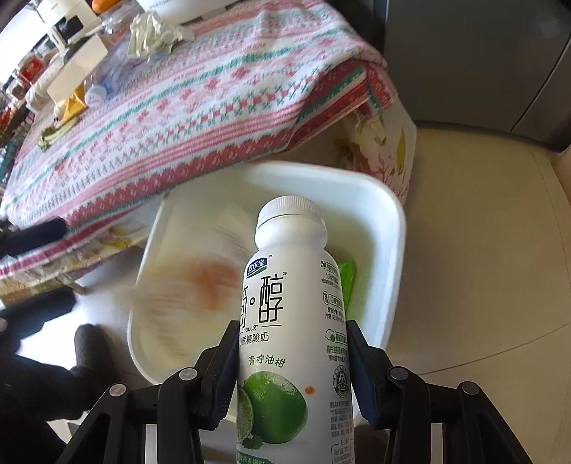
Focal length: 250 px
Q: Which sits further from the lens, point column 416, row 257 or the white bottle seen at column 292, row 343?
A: Point column 416, row 257.
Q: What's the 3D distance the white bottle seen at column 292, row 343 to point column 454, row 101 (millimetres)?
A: 567 mm.
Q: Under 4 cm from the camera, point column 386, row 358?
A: No.
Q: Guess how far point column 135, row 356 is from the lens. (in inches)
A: 7.1 in.
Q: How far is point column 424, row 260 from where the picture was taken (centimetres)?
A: 40.4 cm.
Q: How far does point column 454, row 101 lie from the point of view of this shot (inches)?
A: 15.1 in.
